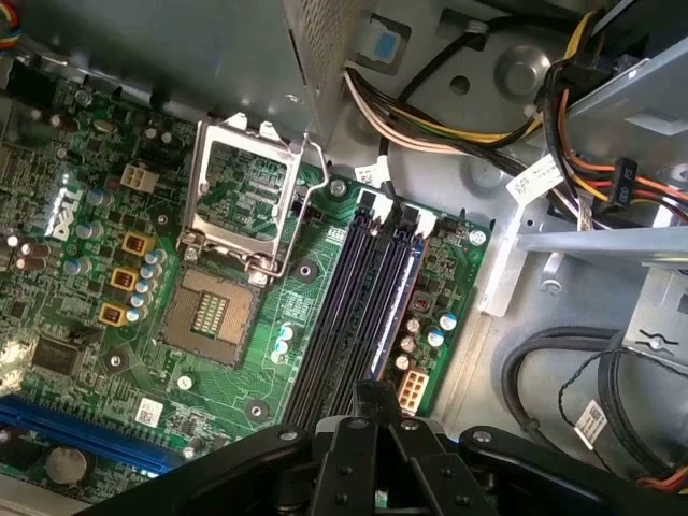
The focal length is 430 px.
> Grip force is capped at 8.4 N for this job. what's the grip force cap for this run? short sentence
The grip force cap is 8.4 N.
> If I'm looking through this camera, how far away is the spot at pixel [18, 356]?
I'd estimate 211 mm.
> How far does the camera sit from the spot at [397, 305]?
183 mm from the camera.
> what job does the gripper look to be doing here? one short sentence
It seems to be assembling or servicing a desktop PC, near the memory slots.
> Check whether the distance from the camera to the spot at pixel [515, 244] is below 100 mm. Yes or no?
no
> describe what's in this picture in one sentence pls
A black gripper reaches into an open computer case with a green Dell motherboard, an open CPU socket, long dark memory slots and bundled cables on the right.
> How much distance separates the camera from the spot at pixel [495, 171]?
217 mm from the camera.
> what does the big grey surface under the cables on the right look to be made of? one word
Metal
